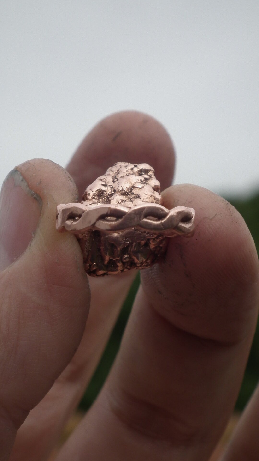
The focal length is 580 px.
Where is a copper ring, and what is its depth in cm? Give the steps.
Pixel: (123, 221)
Endpoints: (58, 230), (192, 209)
Span in pixels = sqrt((192 - 58)^2 + (230 - 209)^2) = 136 px
Physical span: about 2.2 cm
Distance from the camera = focal length * physical span / span in pixels = 580 * 2.2 / 136 = 9.4 cm
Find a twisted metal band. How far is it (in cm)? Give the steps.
Pixel: (125, 218)
Endpoints: (57, 216), (193, 220)
Span in pixels = sqrt((193 - 57)^2 + (220 - 216)^2) = 136 px
Physical span: about 2.0 cm
Distance from the camera = focal length * physical span / span in pixels = 580 * 2.0 / 136 = 8.5 cm
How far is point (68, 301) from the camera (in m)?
0.09
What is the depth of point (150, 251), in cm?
9.6
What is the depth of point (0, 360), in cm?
8.4
